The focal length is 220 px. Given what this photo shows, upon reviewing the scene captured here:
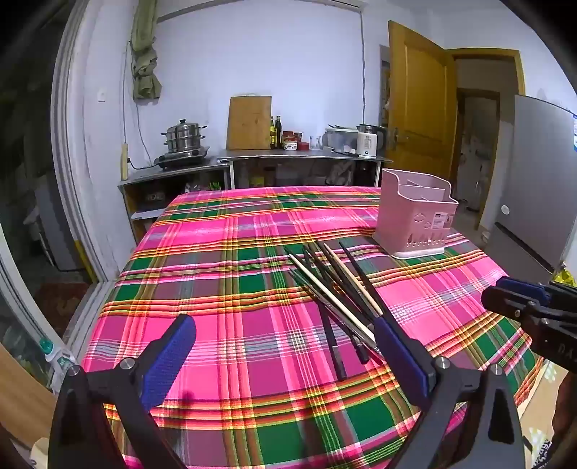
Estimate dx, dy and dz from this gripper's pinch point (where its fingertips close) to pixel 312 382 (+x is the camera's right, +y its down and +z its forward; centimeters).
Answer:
(2.6, 8.9, 5.4)

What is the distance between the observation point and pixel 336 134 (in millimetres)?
1470

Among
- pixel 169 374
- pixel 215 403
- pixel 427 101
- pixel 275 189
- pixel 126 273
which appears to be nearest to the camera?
pixel 169 374

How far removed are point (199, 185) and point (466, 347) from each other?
1.446m

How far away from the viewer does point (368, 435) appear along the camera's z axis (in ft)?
0.434

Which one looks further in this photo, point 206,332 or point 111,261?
point 111,261

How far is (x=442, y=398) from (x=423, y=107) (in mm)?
2031

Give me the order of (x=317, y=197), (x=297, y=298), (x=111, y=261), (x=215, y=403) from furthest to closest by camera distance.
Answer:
(x=111, y=261) > (x=317, y=197) > (x=297, y=298) > (x=215, y=403)

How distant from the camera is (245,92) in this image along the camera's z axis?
1351 mm

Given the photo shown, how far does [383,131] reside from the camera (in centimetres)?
127.2

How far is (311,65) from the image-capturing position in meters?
1.302

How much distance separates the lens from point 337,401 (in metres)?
0.166

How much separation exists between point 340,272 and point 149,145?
1818mm

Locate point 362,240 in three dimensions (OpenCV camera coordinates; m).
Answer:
(0.147, -0.024, 0.408)

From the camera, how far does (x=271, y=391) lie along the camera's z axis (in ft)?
0.576

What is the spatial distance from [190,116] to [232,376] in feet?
5.873

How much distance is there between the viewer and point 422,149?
1.461m

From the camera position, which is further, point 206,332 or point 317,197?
point 317,197

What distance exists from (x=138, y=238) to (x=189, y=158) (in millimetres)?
677

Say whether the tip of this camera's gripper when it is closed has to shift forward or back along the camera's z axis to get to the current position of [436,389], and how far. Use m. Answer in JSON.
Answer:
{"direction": "back", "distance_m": 0.082}

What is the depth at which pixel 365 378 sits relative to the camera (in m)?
0.184

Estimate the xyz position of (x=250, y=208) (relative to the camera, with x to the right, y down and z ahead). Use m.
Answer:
(-0.087, -0.108, 0.539)

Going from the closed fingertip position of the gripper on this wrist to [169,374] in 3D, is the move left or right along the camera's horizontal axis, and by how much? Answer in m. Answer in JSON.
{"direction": "left", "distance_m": 0.047}

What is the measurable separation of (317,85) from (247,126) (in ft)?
2.213

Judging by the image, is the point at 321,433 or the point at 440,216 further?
the point at 440,216

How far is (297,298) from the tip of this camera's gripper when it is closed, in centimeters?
15.6

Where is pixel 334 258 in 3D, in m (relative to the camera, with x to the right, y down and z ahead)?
(0.079, 0.010, 0.357)
